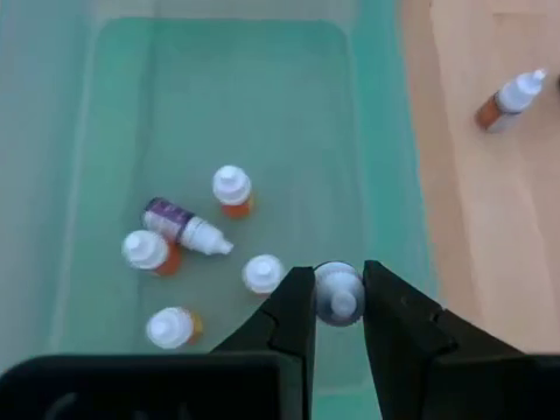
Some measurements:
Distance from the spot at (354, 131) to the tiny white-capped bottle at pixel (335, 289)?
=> Straight line: 15.7 cm.
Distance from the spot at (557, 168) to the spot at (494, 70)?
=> Straight line: 7.6 cm.
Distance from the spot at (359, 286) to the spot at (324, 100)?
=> Straight line: 16.6 cm.
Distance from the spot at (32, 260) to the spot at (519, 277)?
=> Straight line: 26.6 cm.
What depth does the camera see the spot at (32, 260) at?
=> Maybe 20.4 cm.
